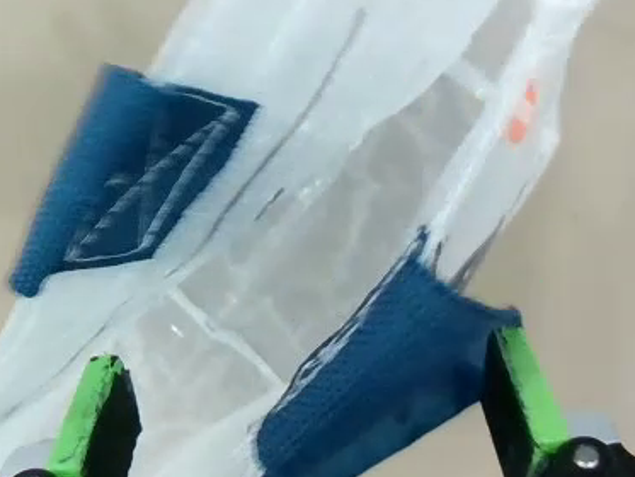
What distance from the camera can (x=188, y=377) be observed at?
1.357 ft

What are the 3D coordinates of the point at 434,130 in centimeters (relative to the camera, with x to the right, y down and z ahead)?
(7.0, -6.2, 35.2)

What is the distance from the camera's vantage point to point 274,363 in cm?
40.7

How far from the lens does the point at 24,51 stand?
1.193 ft

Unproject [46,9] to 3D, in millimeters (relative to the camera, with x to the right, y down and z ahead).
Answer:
(-175, -150, 354)

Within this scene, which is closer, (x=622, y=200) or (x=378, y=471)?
(x=622, y=200)

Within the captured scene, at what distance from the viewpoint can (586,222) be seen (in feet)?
1.172

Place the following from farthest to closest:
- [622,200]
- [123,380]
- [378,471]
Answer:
[378,471], [622,200], [123,380]

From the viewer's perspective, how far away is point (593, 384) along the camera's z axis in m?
0.384

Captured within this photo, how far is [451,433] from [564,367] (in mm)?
89

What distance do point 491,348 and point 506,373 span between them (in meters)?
0.014

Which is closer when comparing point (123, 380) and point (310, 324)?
point (123, 380)

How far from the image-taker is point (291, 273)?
388 millimetres

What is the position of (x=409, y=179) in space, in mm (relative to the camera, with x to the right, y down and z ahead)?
(55, -35, 363)

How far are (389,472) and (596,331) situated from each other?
17.5 cm

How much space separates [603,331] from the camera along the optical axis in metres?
0.374

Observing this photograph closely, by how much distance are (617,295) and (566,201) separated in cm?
7.4

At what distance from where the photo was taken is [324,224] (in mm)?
377

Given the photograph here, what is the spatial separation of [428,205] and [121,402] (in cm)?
27.4

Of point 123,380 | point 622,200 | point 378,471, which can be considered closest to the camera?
point 123,380

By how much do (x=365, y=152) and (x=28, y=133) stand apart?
0.226 meters

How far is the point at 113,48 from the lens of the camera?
358mm
